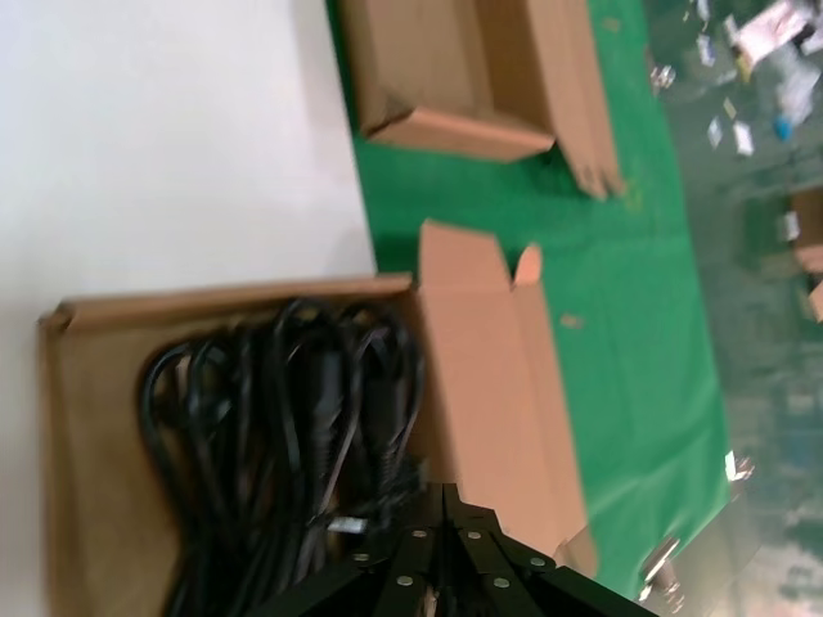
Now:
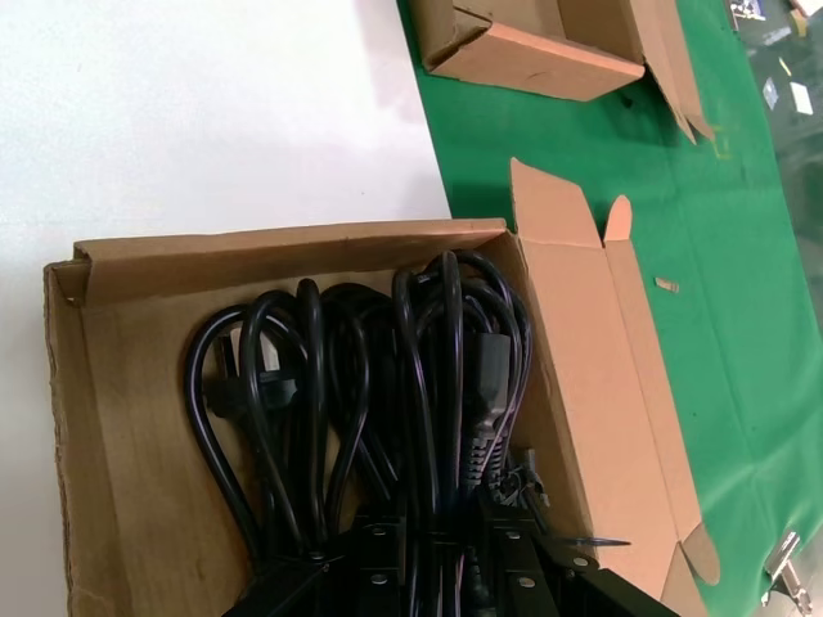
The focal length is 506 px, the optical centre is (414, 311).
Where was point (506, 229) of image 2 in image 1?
[410, 284]
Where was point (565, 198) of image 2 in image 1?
[475, 251]
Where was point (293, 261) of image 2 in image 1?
[232, 308]
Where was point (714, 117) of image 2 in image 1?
[629, 172]
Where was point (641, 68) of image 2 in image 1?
[550, 140]
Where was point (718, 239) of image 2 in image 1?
[623, 282]
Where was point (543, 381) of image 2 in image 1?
[433, 406]
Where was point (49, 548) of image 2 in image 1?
[24, 526]
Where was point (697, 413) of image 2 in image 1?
[590, 433]
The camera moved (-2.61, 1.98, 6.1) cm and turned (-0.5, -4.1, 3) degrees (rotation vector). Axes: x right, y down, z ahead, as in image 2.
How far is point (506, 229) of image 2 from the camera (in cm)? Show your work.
In image 1: (410, 284)
Lens distortion: small
Without the rotation = (410, 284) rotated by (0.5, 4.1, -3) degrees = (445, 279)
Parallax in x = 445 - 506 = -61 px
Pixels from centre = 445 - 414 = 31 px
Depth = (focal length * move right - pixels from centre * move ahead) / parallax = (506 * (-2.61) - 31 * 6.1) / (-61) = (-1320.66 - 189.1) / (-61) = -1509.76 / (-61) = 24.8 cm
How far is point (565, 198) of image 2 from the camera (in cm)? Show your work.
In image 1: (475, 251)
Lens distortion: small
Without the rotation = (475, 251) rotated by (0.5, 4.1, -3) degrees = (509, 242)
Parallax in x = 509 - 565 = -56 px
Pixels from centre = 509 - 414 = 95 px
Depth = (focal length * move right - pixels from centre * move ahead) / parallax = (506 * (-2.61) - 95 * 6.1) / (-56) = (-1320.66 - 579.5) / (-56) = -1900.16 / (-56) = 33.9 cm
